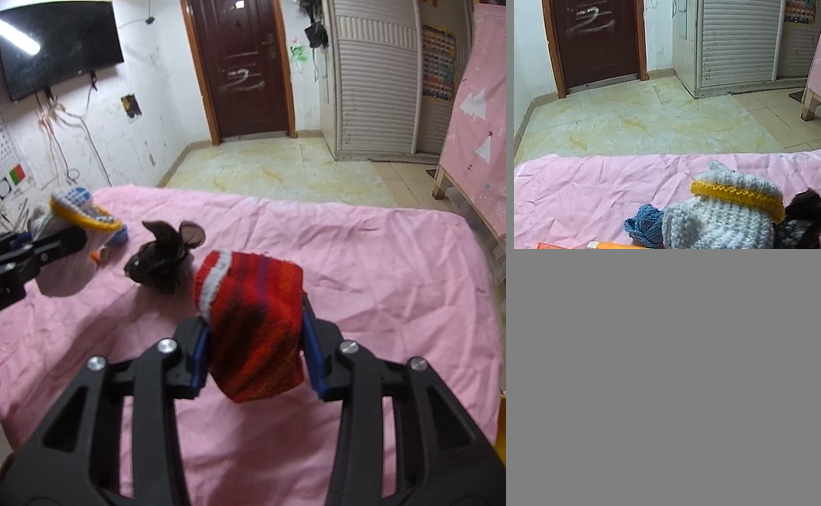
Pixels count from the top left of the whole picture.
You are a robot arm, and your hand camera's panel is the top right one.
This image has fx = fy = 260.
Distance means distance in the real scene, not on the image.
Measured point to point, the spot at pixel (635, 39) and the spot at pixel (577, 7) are 0.64 meters apart.
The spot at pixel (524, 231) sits 0.21 meters from the camera.
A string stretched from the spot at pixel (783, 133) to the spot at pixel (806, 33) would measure 1.13 meters.
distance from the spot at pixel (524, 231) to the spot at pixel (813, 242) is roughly 0.25 meters
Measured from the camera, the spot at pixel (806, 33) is 2.03 meters away.
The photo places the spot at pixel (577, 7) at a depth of 2.06 meters.
